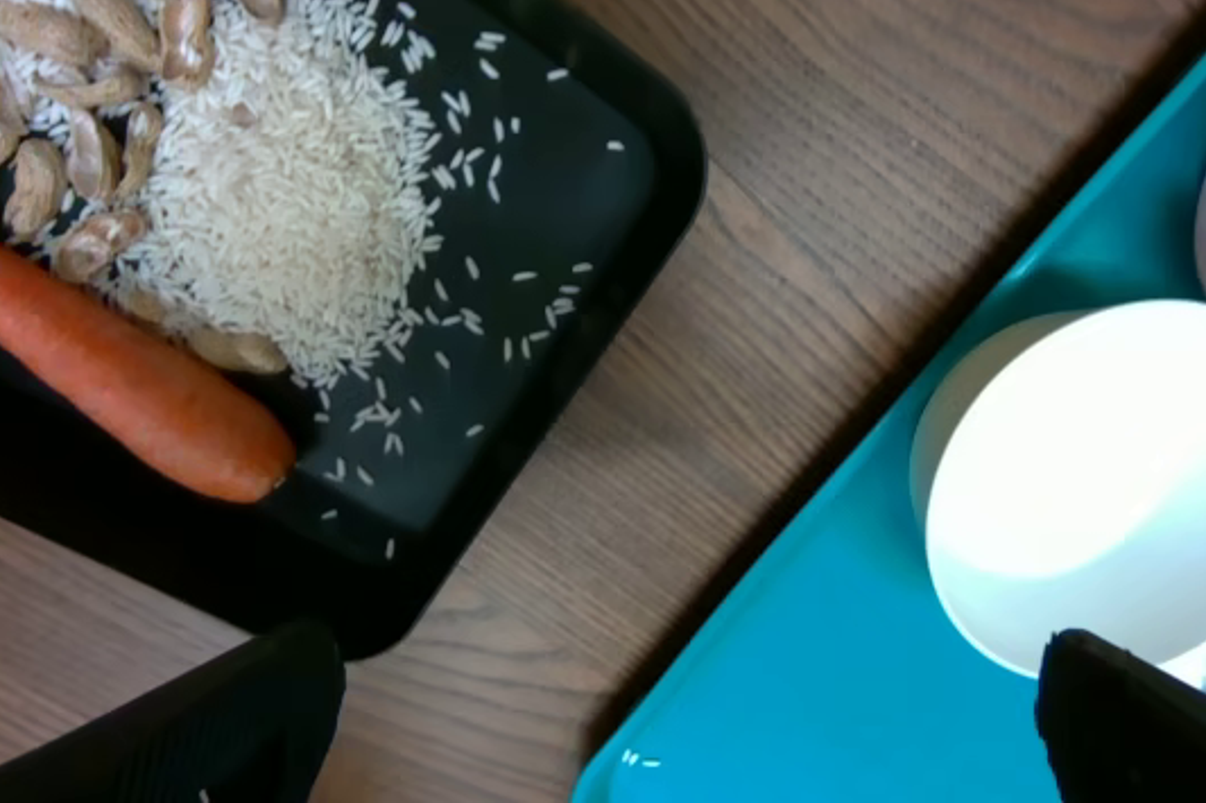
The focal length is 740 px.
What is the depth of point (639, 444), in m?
0.245
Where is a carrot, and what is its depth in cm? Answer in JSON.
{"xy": [154, 396], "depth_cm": 20.0}
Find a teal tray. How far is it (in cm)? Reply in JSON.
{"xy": [829, 700], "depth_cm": 27.9}
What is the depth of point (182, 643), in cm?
25.0
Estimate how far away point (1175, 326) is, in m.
0.210
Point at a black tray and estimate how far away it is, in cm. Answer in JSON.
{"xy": [265, 564], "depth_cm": 22.8}
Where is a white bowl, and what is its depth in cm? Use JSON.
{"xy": [1121, 444], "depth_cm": 25.0}
